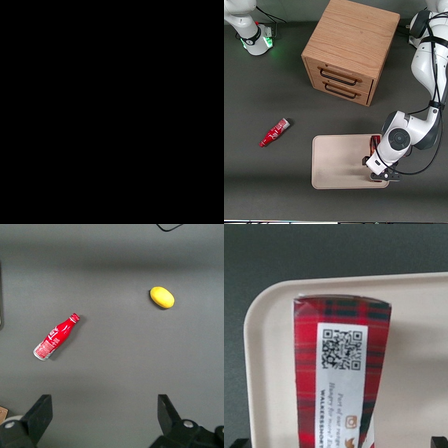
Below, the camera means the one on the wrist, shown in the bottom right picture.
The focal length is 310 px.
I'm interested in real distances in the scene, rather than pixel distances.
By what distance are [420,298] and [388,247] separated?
44 millimetres

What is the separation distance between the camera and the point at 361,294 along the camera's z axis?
222 millimetres

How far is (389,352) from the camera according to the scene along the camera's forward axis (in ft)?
0.722

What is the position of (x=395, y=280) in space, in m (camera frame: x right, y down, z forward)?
(0.043, -0.040, 0.217)

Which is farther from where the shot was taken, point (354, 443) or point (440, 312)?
point (440, 312)

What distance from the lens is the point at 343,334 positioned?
0.102 meters

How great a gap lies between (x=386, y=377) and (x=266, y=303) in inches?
3.95

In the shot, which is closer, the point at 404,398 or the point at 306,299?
the point at 306,299

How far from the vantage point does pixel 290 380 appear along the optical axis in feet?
0.728

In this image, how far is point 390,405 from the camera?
0.719ft

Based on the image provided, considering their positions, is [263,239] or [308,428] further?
[263,239]

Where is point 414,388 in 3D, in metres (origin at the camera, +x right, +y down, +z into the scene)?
(0.058, 0.039, 0.219)

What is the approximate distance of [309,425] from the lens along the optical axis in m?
0.109

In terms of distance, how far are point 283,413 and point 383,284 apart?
11.8cm

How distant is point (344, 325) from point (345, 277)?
12.7 centimetres

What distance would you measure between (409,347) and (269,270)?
0.376 ft

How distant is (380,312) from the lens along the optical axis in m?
0.103

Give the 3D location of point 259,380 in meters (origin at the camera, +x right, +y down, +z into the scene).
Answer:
(-0.054, 0.032, 0.222)

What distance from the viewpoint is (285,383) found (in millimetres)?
222

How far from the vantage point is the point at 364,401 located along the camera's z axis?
0.352 feet

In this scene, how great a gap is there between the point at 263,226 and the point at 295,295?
5.5 cm
